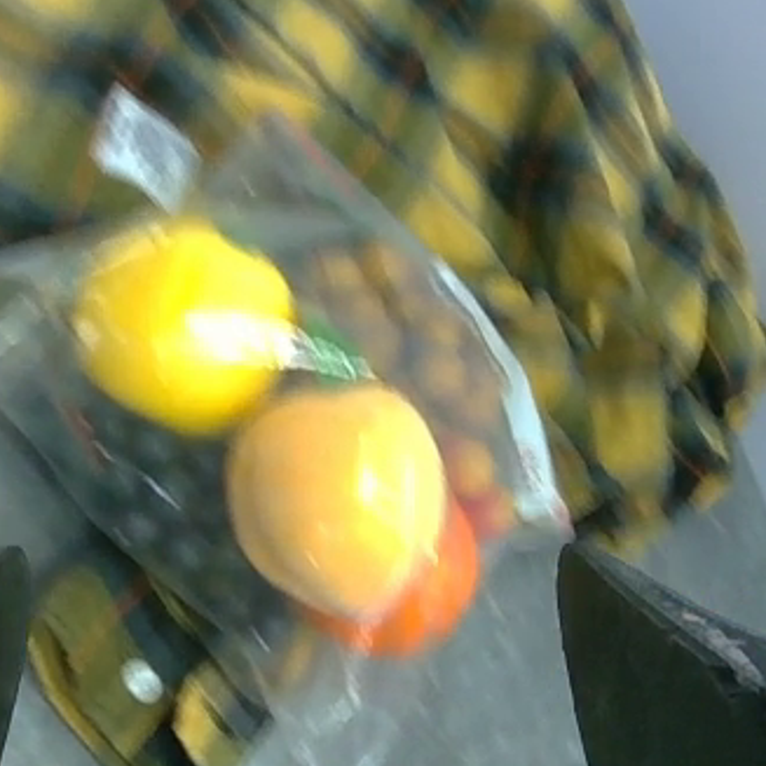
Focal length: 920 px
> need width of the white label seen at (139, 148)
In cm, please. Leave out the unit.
5.1
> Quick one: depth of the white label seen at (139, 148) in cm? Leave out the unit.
42.5
